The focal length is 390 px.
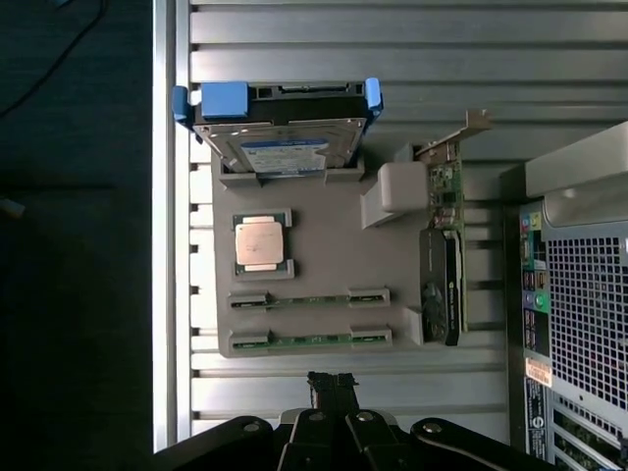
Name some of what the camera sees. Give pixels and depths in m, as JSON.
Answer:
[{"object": "computer case", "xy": [580, 295], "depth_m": 0.283}, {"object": "grey holder", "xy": [323, 245], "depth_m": 0.365}, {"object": "card", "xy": [444, 285], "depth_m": 0.296}, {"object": "slatted table", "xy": [393, 59], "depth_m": 0.389}, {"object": "ram", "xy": [310, 340], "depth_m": 0.347}, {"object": "processor", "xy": [261, 243], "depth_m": 0.352}]

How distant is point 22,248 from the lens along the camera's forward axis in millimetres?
1226

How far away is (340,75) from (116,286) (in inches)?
43.08

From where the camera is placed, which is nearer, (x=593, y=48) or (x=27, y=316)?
(x=593, y=48)

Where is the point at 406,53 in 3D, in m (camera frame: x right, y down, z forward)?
(0.095, -0.189, 0.389)

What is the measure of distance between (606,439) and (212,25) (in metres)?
0.489

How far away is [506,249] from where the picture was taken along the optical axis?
36.0cm

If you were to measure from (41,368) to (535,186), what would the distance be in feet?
4.720

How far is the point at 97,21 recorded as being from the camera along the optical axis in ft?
4.156

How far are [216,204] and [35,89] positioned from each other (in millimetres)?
1295

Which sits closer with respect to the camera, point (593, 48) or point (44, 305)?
point (593, 48)

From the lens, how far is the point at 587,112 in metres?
0.387

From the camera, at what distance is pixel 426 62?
1.275 feet

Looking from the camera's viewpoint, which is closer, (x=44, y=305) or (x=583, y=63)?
(x=583, y=63)

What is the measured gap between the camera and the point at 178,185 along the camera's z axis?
376 millimetres

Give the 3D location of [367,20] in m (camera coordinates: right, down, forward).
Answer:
(0.055, -0.223, 0.389)

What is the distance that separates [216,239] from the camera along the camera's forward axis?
14.44 inches

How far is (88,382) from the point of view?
1.197 meters
